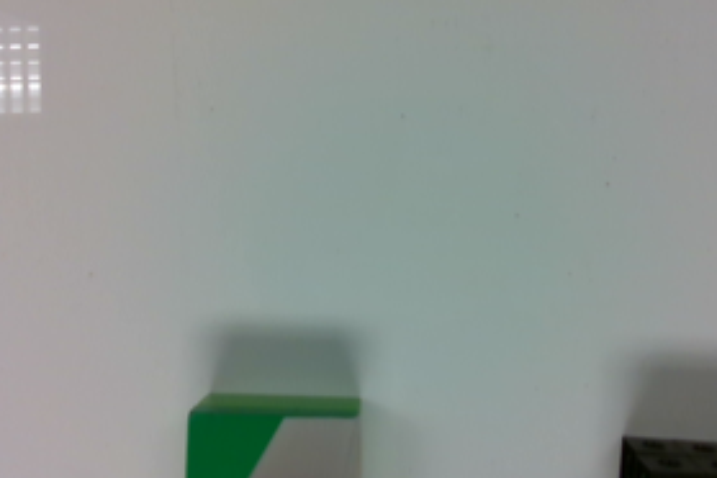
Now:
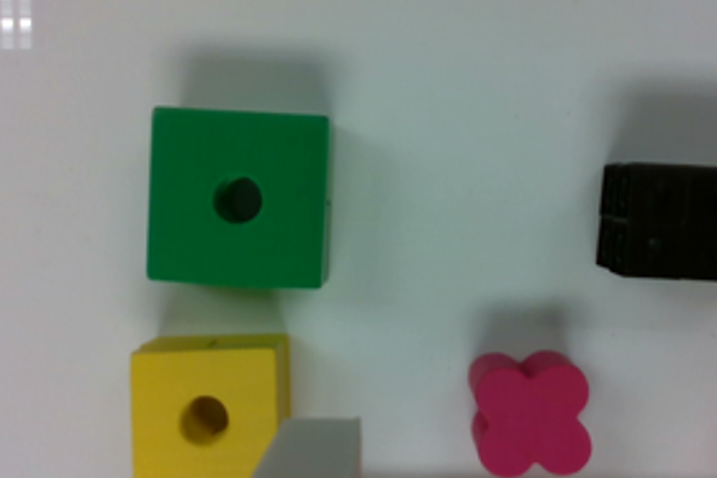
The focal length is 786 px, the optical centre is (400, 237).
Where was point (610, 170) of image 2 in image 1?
[628, 446]
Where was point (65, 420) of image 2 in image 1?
out of view
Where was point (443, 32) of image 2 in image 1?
[464, 308]
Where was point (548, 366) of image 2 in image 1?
out of view
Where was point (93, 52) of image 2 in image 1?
[128, 333]
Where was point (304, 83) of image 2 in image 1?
[331, 358]
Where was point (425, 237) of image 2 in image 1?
out of view
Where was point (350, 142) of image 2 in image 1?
[375, 414]
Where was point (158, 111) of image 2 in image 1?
[193, 416]
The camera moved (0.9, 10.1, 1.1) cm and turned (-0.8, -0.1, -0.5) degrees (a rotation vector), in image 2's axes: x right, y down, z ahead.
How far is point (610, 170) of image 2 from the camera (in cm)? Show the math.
Same point in image 1: (628, 446)
Lens distortion: small
Without the rotation = (628, 446) rotated by (0.8, 0.1, 0.5) degrees = (627, 436)
Parallax in y = 436 - 170 = 266 px
Pixels from centre = 436 - 237 = 199 px
Depth = (focal length × move down - pixels from centre × move ahead) / parallax = (786 × 10.1 - 199 × 1.1) / 266 = (7938.6 - 218.9) / 266 = 7719.7 / 266 = 29.0 cm
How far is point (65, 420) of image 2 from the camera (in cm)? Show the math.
Same point in image 1: out of view, so can't triangulate
Depth ≈ 30.3 cm
